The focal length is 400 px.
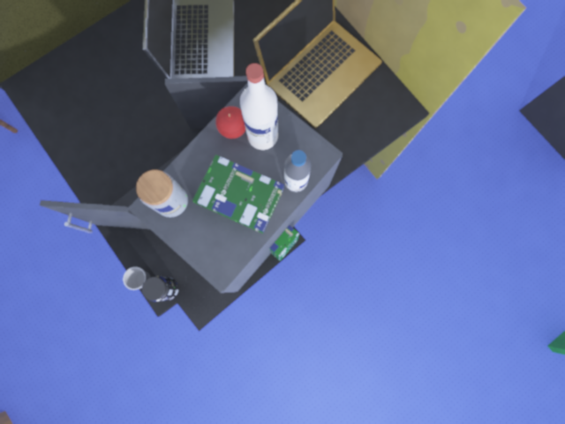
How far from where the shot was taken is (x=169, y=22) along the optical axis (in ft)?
4.451

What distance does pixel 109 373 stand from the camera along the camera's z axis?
6.376 feet

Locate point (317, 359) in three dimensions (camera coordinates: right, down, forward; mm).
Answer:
(169, 713, 1955)

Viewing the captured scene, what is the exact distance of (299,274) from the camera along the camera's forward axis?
2.033m

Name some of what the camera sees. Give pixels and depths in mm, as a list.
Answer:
- bottle (297,171): 841 mm
- box (284,243): 1095 mm
- jar (160,288): 1100 mm
- book (238,193): 955 mm

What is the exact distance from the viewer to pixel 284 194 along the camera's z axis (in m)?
0.982

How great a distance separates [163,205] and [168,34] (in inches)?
30.20

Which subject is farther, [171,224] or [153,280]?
[153,280]

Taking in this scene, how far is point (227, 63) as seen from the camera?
136.6 cm

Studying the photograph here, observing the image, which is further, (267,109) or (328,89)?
(328,89)

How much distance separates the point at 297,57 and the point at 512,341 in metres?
1.688

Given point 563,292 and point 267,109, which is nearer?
point 267,109

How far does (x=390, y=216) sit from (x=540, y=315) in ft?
2.861

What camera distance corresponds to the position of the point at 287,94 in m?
1.344

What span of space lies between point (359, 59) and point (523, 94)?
1.366m

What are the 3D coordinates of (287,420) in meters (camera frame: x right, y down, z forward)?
(0.023, 0.985, 1.903)

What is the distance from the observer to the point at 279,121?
1018 mm

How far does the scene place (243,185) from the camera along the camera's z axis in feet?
3.146
